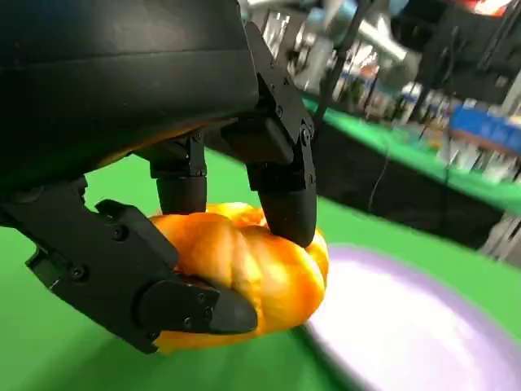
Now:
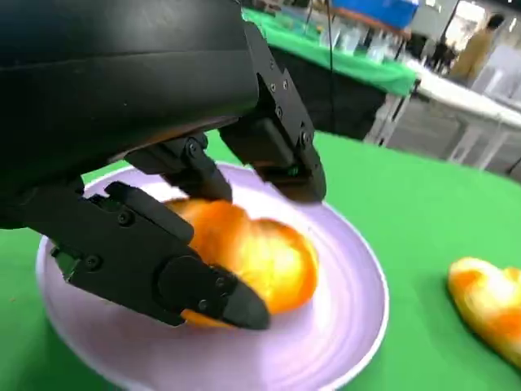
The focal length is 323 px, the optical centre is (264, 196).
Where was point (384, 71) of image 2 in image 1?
[501, 191]
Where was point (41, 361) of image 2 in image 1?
[295, 369]
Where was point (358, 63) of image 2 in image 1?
[474, 181]
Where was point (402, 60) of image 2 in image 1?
[520, 181]
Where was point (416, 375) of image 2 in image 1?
out of view
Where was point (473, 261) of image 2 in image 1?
out of view
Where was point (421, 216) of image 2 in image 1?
out of view
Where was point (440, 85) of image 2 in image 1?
out of view
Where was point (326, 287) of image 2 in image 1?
[483, 379]
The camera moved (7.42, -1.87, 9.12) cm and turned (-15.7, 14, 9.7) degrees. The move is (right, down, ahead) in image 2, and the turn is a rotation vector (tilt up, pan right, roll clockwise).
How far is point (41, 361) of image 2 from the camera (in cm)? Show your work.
Match in image 1: (295, 369)
Lens distortion: small
Without the rotation = (295, 369) rotated by (15.7, -14, -9.7) degrees = (235, 267)
Shift in x = 235 - 41 = 194 px
Pixels from centre = 235 - 264 = -29 px
Depth = (focal length * move right - pixels from centre * move ahead) / shift = (323 * 7.42 - (-29) * 9.12) / 194 = (2396.66 - (-264.48)) / 194 = 2661.14 / 194 = 13.7 cm
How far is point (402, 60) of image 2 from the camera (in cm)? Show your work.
Match in image 1: (520, 181)
Lens distortion: small
Without the rotation = (520, 181) rotated by (15.7, -14, -9.7) degrees = (410, 64)
Shift in x = 410 - 402 = 8 px, too small to triangulate
Depth ~ 111.1 cm
